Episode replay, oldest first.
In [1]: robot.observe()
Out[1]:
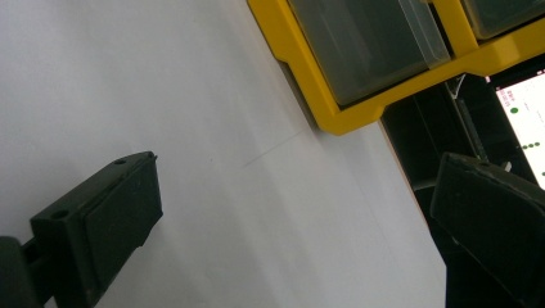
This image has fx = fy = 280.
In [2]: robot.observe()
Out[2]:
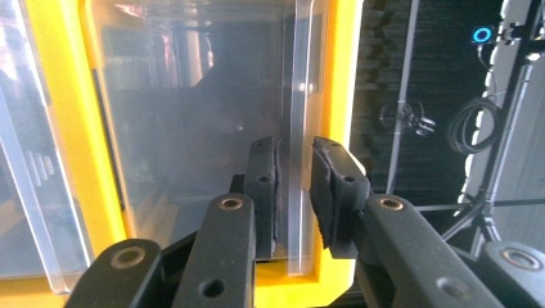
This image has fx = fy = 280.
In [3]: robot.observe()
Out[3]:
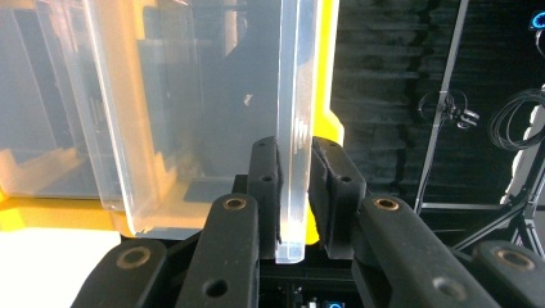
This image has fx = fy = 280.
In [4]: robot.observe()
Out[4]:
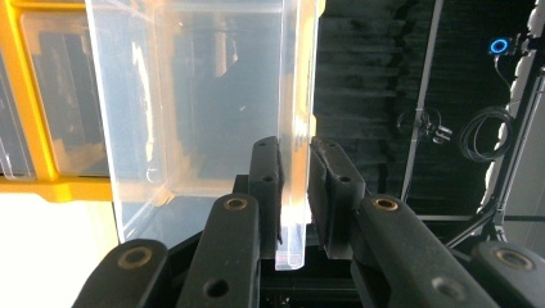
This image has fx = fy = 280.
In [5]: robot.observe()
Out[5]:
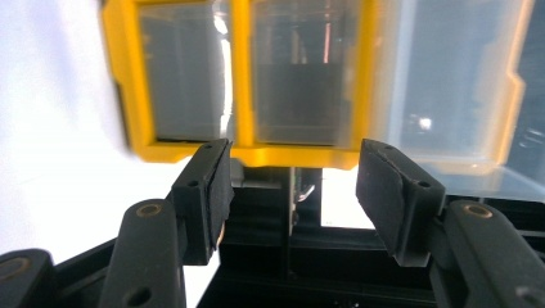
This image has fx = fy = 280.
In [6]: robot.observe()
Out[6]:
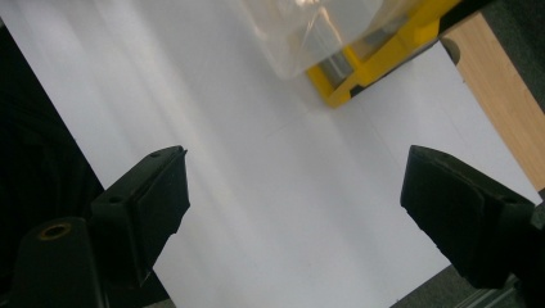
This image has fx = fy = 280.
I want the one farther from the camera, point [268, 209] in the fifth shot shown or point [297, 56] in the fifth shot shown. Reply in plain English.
Looking at point [268, 209] in the fifth shot shown and point [297, 56] in the fifth shot shown, the one further back is point [268, 209] in the fifth shot shown.
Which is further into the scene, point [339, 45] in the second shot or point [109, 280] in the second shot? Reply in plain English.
Given point [339, 45] in the second shot and point [109, 280] in the second shot, the farther one from the lens is point [339, 45] in the second shot.
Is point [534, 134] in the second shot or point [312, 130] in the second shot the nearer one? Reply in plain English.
Between point [534, 134] in the second shot and point [312, 130] in the second shot, the one more in the foreground is point [312, 130] in the second shot.
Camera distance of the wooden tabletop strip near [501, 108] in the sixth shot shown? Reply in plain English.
Seen from the camera, the wooden tabletop strip near [501, 108] in the sixth shot shown lies at a depth of 41.8 cm.
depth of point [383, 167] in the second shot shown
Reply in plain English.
Along the camera's viewing axis, point [383, 167] in the second shot shown is 210.4 cm out.
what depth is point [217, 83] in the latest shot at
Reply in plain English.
Point [217, 83] in the latest shot lies at roughly 37.2 cm from the camera.
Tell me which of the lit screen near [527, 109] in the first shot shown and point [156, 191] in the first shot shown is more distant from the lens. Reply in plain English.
Of the lit screen near [527, 109] in the first shot shown and point [156, 191] in the first shot shown, the more distant from the viewpoint is the lit screen near [527, 109] in the first shot shown.
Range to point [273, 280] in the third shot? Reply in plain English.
From where the picture was taken, point [273, 280] in the third shot is about 131.4 cm away.
